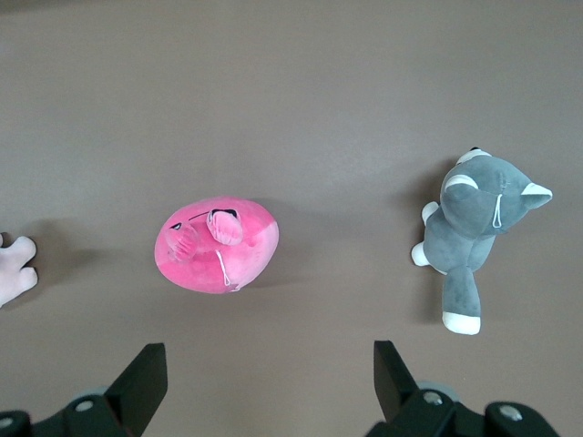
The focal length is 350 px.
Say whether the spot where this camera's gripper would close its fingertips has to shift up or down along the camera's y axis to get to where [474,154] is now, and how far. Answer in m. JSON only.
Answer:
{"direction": "up", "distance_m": 0.157}

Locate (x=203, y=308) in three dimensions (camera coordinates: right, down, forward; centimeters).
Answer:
(-16.2, 15.9, 63.2)

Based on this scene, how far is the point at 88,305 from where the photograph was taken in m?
0.64

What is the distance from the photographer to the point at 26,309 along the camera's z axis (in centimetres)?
64.0

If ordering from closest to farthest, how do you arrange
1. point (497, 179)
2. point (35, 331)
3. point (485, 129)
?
point (497, 179), point (485, 129), point (35, 331)

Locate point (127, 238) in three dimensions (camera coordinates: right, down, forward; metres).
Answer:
(-0.296, 0.032, 0.627)

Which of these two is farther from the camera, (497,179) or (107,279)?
(107,279)

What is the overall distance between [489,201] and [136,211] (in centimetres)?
56.1

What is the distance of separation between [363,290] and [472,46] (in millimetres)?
458

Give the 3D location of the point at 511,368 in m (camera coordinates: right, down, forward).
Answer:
(0.391, 0.266, 0.626)

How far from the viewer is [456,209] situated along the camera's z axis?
0.48m

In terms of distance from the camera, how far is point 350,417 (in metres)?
0.64

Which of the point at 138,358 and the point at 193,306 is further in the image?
the point at 193,306

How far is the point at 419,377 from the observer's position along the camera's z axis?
631 mm

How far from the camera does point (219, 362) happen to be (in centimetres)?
63.8

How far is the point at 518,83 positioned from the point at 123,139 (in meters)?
0.69

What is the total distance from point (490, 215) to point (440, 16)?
0.36 metres

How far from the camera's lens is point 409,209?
0.61 metres

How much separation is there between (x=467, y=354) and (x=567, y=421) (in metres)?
0.22

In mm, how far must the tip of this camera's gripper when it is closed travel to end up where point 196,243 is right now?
300

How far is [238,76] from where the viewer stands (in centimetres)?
60.6

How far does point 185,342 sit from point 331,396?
0.28 meters

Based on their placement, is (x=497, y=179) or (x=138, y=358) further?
(x=497, y=179)

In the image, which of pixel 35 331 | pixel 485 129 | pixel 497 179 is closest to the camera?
pixel 497 179

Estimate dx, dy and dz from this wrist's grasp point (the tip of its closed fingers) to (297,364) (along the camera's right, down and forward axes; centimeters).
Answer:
(1.7, 20.2, 47.2)

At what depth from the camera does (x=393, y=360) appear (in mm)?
129

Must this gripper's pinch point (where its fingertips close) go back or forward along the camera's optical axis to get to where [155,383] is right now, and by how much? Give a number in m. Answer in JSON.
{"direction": "back", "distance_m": 0.025}
